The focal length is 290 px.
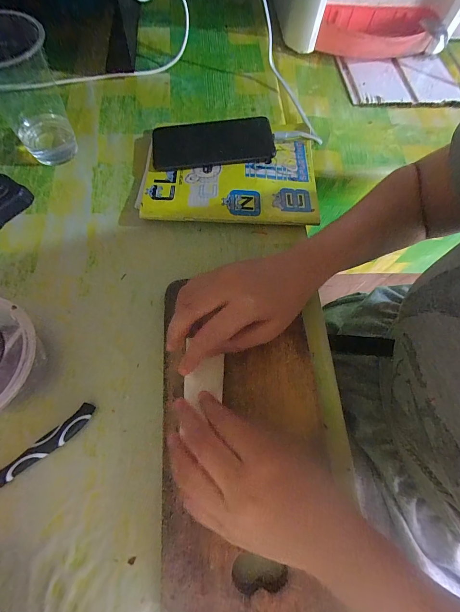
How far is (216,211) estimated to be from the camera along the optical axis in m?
0.340

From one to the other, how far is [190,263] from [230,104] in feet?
0.915

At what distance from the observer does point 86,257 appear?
13.01 inches

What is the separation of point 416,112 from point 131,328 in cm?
58.1

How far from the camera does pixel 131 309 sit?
0.306m

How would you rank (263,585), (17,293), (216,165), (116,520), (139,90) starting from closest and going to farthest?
(263,585) < (116,520) < (17,293) < (216,165) < (139,90)

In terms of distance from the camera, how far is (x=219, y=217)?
1.113 feet

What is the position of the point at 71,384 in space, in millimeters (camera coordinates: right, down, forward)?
(-147, 73, 274)

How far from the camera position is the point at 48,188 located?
1.191ft

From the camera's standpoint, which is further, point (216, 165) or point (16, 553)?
point (216, 165)

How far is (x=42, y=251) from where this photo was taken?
33.1 cm

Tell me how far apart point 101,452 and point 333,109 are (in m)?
0.582

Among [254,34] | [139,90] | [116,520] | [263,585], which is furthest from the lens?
[254,34]

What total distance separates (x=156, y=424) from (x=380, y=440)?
0.270 m

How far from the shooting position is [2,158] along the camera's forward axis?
1.250ft

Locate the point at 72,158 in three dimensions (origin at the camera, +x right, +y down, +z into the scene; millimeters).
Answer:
(-206, -194, 384)

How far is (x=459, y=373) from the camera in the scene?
215 mm

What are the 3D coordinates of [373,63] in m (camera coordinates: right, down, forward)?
(0.263, -0.446, 0.538)

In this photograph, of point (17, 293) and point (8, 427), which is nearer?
point (8, 427)

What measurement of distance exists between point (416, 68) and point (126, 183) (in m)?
0.579

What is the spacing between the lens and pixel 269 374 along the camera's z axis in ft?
0.884

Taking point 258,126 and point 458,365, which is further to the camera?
point 258,126

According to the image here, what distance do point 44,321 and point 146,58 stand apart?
461mm
